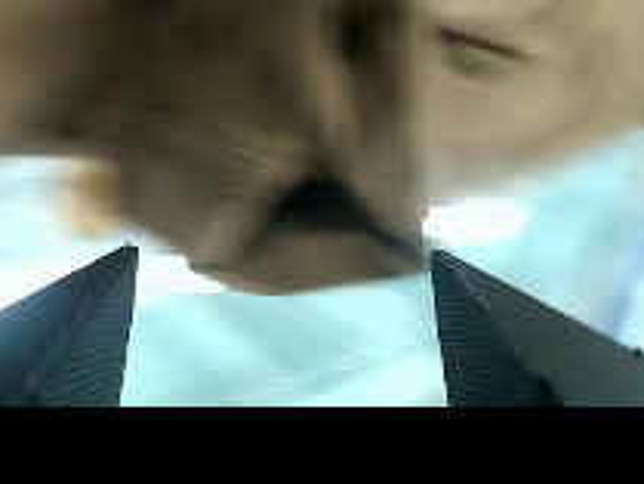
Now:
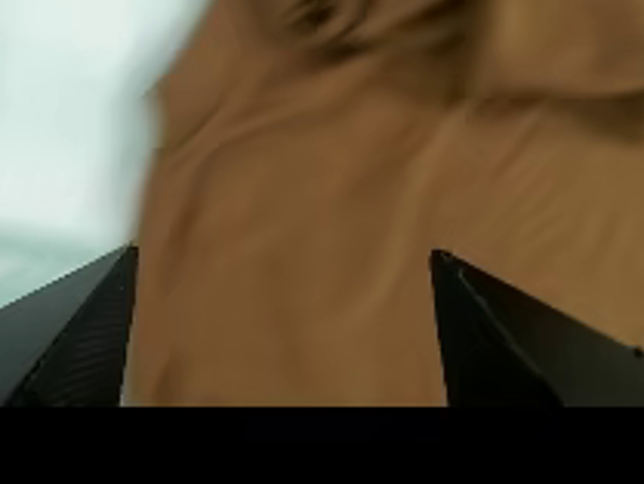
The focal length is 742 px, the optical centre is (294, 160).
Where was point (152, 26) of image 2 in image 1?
out of view
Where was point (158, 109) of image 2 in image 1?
out of view
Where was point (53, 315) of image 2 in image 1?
on the gripper
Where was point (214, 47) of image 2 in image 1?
out of view
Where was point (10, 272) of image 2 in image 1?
out of view
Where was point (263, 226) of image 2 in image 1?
out of view
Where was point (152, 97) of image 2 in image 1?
out of view
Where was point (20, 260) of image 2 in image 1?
out of view
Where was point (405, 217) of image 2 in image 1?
out of view
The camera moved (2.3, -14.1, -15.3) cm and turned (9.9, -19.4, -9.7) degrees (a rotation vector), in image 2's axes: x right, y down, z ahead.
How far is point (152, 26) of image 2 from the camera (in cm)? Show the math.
In image 1: out of view, so can't triangulate
Depth by eye ≈ 28.1 cm
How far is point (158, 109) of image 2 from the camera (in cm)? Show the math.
In image 1: out of view, so can't triangulate
Depth by eye ≈ 29.4 cm
